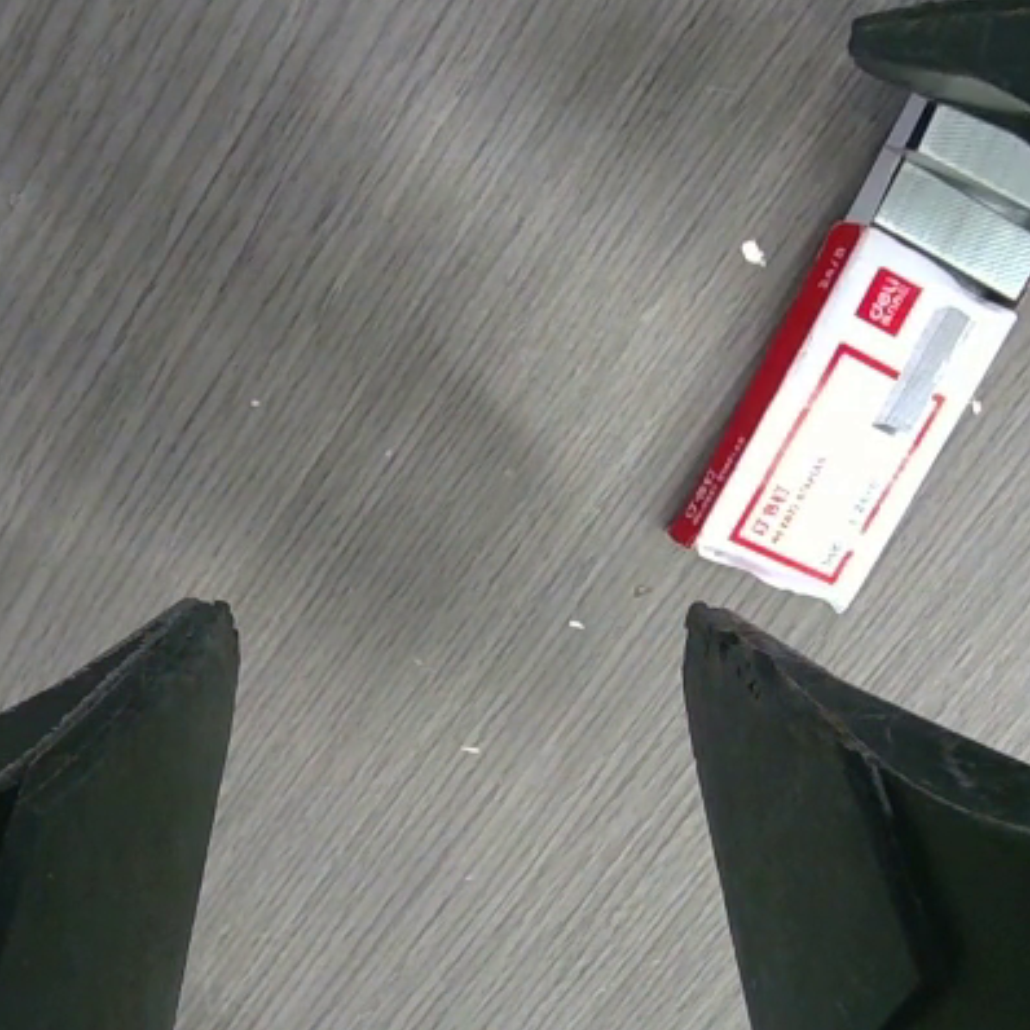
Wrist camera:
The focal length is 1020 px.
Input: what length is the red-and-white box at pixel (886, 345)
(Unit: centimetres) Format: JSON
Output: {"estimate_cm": 6.7}
